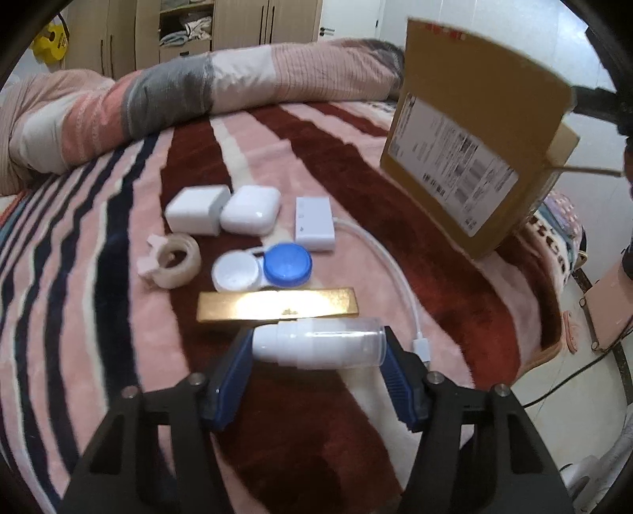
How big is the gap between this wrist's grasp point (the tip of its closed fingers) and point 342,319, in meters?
0.02

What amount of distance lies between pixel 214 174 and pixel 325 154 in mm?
127

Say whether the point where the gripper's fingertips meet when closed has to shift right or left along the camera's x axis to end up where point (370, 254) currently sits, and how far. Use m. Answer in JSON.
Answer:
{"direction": "right", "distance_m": 0.040}

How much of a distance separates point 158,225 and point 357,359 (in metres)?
0.18

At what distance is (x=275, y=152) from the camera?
0.817 ft

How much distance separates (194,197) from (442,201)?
0.705 feet

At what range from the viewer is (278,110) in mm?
415

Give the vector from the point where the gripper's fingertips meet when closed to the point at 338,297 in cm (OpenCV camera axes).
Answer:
(1.3, -1.8, 0.4)

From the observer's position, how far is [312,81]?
44.1 centimetres

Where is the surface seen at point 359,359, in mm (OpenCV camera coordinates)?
(20, 41, 103)

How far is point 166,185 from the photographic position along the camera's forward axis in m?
0.20

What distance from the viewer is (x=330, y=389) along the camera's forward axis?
115 millimetres

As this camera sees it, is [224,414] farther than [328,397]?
No

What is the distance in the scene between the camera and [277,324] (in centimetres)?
11.4

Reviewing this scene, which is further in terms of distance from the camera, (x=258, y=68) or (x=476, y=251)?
(x=258, y=68)

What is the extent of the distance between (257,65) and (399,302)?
52.9cm

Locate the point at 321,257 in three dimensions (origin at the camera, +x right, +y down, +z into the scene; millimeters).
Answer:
(4, -7, 168)

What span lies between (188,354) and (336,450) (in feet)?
0.31

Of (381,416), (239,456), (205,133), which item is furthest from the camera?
(205,133)

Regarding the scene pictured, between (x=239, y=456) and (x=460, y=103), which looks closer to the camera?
(x=239, y=456)

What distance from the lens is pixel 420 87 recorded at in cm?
15.5

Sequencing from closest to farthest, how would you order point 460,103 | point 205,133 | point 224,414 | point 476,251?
point 224,414, point 460,103, point 476,251, point 205,133

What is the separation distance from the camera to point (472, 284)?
0.17 m

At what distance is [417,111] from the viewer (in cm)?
17.4

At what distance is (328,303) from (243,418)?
0.08 meters

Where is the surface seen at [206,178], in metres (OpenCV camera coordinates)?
(-0.109, -0.089, 0.214)

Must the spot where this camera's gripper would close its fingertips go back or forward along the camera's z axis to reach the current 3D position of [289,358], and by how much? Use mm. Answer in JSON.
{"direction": "back", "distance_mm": 29}
